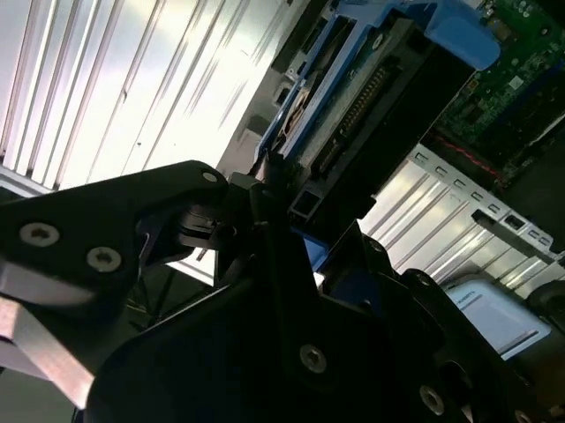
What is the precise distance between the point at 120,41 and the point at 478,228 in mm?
557

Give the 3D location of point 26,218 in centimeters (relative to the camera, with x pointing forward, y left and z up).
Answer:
(6.7, 5.0, -0.2)

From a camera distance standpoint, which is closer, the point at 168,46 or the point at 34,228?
the point at 34,228

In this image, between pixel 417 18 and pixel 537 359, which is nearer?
pixel 417 18

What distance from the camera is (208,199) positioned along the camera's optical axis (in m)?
0.103

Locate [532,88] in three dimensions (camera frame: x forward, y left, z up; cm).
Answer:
(39.8, -29.0, 14.0)

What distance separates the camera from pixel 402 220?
1.736 ft

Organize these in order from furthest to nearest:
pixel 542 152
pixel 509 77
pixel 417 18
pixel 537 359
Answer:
pixel 537 359
pixel 542 152
pixel 509 77
pixel 417 18

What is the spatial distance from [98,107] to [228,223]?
1.422 ft

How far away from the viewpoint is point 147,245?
92 mm

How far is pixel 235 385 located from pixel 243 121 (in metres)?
0.424

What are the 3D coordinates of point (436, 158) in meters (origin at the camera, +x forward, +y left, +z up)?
(0.385, -0.172, 0.057)

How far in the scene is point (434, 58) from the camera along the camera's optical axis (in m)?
0.099

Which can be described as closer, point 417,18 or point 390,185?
point 417,18

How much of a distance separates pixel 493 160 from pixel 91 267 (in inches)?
19.08

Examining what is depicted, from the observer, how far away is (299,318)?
71 millimetres

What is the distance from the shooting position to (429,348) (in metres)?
0.081

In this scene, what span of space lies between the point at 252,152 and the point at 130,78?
178 mm

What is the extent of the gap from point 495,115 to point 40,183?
2.080 ft

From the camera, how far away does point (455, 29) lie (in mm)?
92

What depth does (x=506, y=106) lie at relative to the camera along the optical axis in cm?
41.7

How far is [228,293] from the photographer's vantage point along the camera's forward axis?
0.258 feet

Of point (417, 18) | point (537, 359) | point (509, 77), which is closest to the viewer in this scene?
point (417, 18)
